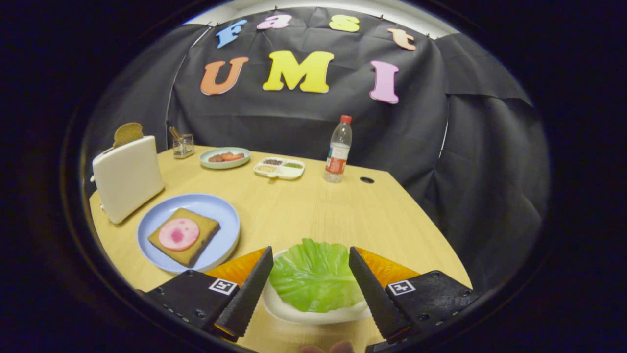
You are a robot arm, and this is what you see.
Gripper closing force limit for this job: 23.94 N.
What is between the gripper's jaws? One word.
Lettuce
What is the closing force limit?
The closing force limit is 23.94 N.
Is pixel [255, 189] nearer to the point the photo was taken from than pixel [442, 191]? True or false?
true
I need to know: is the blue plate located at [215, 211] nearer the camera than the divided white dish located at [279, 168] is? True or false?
true
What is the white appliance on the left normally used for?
Toasting bread
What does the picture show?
A two-jawed gripper reaches over a wooden table set with food, plates, a toaster and a bottle, in front of a black curtain with colourful letters.
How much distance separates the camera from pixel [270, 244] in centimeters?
Around 22.2 cm.
